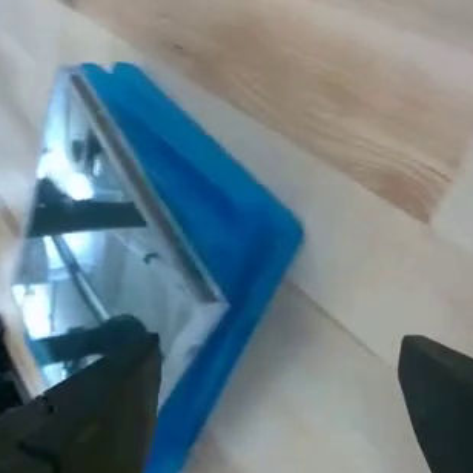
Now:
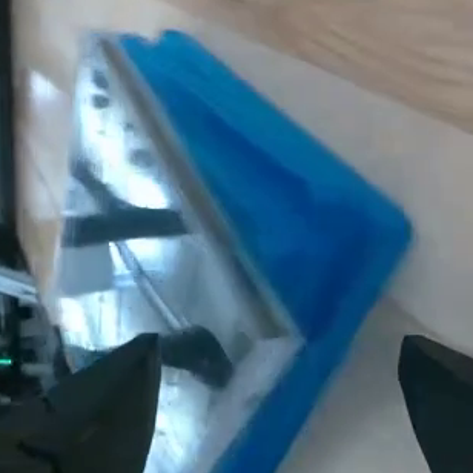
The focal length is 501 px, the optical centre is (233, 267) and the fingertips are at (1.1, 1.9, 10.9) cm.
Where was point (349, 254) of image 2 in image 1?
[260, 248]
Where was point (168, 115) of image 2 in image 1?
[123, 134]
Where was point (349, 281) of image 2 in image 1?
[261, 268]
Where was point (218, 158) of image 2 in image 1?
[162, 171]
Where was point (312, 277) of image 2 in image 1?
[236, 263]
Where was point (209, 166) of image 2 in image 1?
[155, 176]
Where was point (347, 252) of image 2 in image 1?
[259, 247]
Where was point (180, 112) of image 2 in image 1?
[130, 132]
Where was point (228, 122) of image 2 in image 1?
[174, 146]
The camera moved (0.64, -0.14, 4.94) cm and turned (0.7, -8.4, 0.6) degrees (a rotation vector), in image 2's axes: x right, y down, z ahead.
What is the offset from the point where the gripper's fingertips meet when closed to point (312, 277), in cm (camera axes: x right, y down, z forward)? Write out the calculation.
Same point in image 1: (236, 263)
Lens distortion: small
Corrected for the turn = (236, 263) rotated by (-0.7, 8.4, -0.6) degrees = (310, 269)
Disparity in y = 269 − 277 = -8 px, too small to triangulate
Depth by eye ≈ 11.5 cm
Right of the camera = (x − centre x) × depth ÷ focal length = (312 − 233) × 11.5 ÷ 501 = 1.8 cm
Down from the camera = (y − centre y) × depth ÷ focal length = (277 − 267) × 11.5 ÷ 501 = 0.2 cm
Offset = (right, down, depth) − fingertips = (1.8, 0.2, 11.5) − (1.1, 1.9, 10.9) = (0.7, -1.7, 0.6) cm
If I closed now, would that point be between the fingertips? maybe
